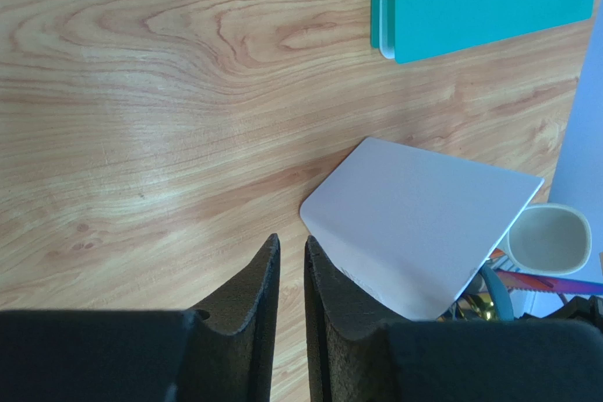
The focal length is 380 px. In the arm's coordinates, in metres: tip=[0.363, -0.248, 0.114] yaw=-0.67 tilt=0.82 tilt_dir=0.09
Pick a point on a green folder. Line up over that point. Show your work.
Green folder: at (434, 18)
Spot straight below the gripper: (186, 179)
Offset right in the picture ≈ 0.196 m
Offset up in the picture ≈ 0.099 m
Picture right, in the arm's axes = (cos(yaw), sin(yaw)) = (cos(-0.67), sin(-0.67)) = (0.784, -0.621)
Picture up, in the arm's axes = (-sin(yaw), cos(yaw)) = (0.621, 0.784)
Move = offset right × picture right + offset up × picture up = 0.196 × (0.784, -0.621) + 0.099 × (0.621, 0.784) = (0.215, -0.044) m
New position = tip + move = (0.363, -0.248) + (0.215, -0.044) = (0.578, -0.292) m
Length of the move = √(0.215² + (-0.044)²) = 0.219 m
Already lined up (within 0.02 m)? 0.219 ≥ 0.02, so no
